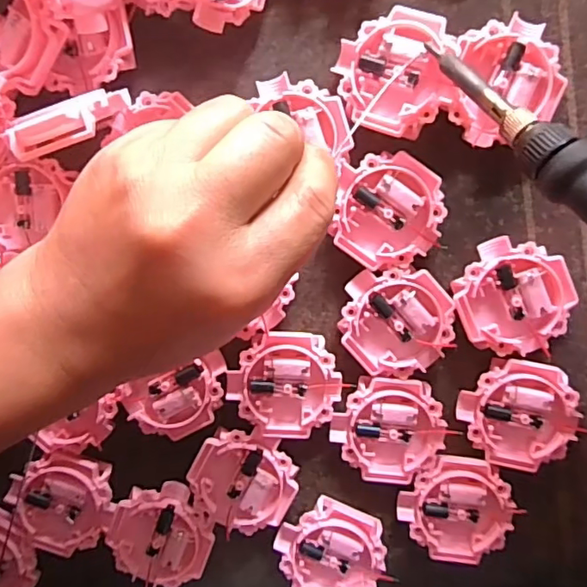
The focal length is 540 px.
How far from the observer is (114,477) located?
28.5cm

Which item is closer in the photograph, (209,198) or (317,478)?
(209,198)

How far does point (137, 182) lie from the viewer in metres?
0.166

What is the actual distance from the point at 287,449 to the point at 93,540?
11.1 centimetres

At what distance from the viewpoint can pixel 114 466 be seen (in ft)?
0.941

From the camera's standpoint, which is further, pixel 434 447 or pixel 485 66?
pixel 434 447

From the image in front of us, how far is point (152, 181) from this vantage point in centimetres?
16.5

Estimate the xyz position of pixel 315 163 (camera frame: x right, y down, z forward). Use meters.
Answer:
(0.008, -0.046, 0.192)

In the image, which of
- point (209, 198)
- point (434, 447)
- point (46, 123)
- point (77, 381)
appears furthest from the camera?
point (434, 447)

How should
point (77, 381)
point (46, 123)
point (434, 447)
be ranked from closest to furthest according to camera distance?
point (77, 381), point (46, 123), point (434, 447)

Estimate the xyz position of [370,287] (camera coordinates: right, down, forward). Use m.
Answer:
(0.037, -0.003, 0.261)

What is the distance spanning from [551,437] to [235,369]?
15.8 cm

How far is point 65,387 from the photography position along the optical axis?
0.645 ft

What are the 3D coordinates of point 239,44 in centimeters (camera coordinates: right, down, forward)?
(-2.5, -11.8, 25.8)

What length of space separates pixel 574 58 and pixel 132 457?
0.296m

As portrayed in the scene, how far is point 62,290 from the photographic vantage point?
0.612 ft

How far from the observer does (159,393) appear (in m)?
0.269

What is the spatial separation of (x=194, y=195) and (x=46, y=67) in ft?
0.443

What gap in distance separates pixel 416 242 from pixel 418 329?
0.041 meters

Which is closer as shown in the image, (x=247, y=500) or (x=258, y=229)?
(x=258, y=229)

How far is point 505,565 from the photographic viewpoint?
0.300 meters

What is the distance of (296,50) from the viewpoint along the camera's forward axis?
25.8 centimetres

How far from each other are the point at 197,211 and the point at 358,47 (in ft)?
0.436
